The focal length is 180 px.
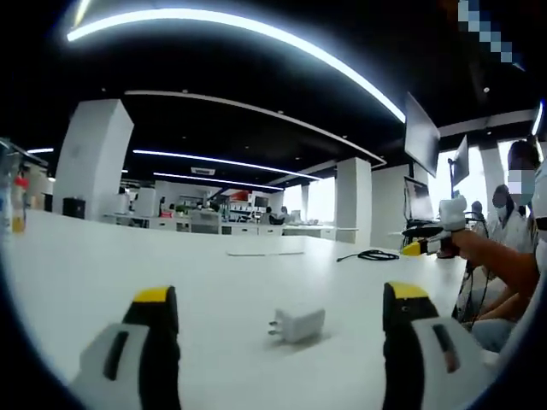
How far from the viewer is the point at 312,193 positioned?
6.58 meters

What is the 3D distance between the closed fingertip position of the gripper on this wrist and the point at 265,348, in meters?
0.10

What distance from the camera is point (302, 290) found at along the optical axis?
30.6 centimetres

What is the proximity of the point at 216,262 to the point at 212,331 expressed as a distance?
322 mm

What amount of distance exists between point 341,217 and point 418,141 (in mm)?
4266

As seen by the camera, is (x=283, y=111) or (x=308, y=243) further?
(x=283, y=111)

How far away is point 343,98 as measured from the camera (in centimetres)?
248.8

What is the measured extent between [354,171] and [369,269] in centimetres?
457.7

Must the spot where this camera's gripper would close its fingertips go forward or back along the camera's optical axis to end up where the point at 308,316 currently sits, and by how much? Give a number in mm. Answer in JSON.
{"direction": "forward", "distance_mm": 33}

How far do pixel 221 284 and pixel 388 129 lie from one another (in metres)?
4.12

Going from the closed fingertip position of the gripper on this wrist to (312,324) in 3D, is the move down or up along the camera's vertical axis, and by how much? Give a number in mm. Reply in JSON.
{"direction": "down", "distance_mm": 78}

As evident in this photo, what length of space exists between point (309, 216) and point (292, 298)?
6357mm

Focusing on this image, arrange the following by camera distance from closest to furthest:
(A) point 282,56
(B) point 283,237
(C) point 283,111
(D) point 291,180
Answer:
(B) point 283,237 → (A) point 282,56 → (C) point 283,111 → (D) point 291,180

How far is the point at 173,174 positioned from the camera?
5.50 meters

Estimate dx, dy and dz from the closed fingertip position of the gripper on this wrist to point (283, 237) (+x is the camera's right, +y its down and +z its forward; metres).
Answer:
(0.048, 0.174, 1.070)

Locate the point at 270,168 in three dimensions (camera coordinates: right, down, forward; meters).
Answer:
(-0.192, -1.105, 5.667)

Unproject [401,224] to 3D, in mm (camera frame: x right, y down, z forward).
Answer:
(3523, 587, 4186)

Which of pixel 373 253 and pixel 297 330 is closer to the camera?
pixel 297 330

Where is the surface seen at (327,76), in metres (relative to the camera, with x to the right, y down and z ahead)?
(0.738, -1.829, 2.049)

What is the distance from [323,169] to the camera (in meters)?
5.87

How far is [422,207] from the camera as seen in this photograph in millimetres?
773

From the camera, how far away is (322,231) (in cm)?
326.0

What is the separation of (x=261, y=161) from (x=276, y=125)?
1.95 meters

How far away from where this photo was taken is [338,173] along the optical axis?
16.407ft

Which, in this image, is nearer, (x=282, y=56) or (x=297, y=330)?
(x=297, y=330)

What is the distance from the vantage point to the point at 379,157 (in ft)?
14.23

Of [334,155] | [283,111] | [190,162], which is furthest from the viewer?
[190,162]
